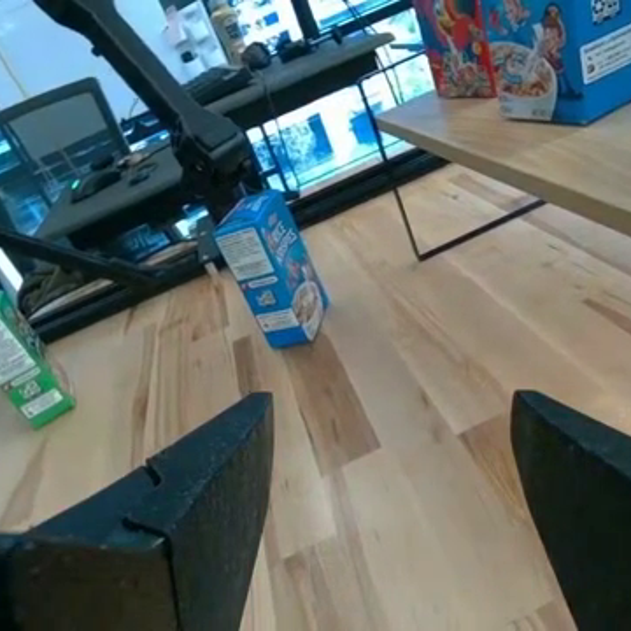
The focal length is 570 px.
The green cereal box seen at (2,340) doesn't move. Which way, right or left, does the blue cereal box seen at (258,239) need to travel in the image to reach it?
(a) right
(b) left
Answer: b
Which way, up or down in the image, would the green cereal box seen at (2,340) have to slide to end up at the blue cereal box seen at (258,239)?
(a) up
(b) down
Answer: a
